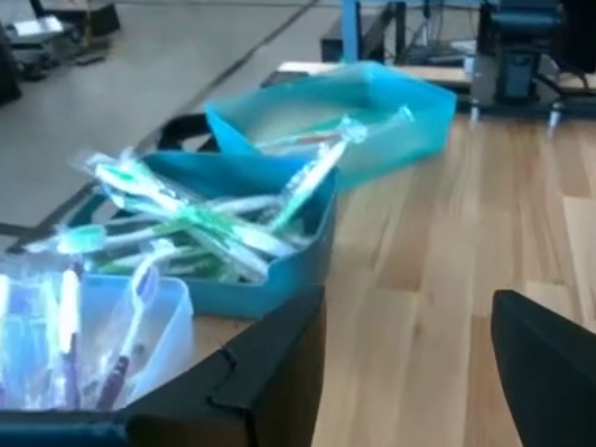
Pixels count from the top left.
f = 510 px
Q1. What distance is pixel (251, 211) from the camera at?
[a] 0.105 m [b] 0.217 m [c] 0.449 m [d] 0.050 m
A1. [c] 0.449 m

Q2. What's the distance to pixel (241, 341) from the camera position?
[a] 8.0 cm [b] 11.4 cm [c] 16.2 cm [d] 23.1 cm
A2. [a] 8.0 cm

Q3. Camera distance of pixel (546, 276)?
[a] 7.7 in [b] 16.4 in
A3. [b] 16.4 in

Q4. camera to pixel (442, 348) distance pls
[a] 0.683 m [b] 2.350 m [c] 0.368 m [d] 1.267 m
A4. [c] 0.368 m

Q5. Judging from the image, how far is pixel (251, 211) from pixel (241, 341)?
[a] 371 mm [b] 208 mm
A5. [a] 371 mm

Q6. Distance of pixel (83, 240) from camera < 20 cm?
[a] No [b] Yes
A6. [a] No

